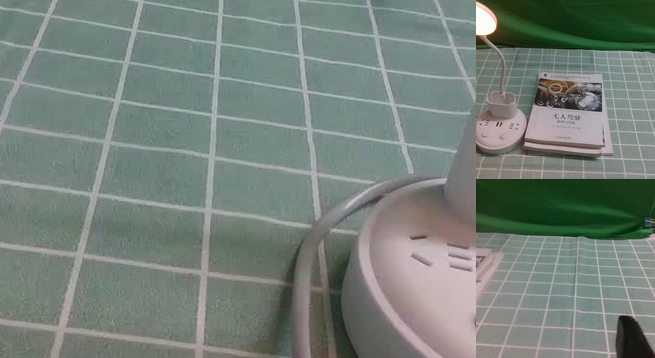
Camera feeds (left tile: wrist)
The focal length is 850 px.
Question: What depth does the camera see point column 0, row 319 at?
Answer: 11.7 in

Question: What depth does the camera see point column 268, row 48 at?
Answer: 19.8 in

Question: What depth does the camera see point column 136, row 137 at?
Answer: 16.0 in

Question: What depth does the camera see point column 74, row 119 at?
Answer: 16.2 in

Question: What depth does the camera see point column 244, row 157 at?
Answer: 15.9 in

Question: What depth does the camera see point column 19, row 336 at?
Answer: 11.5 in

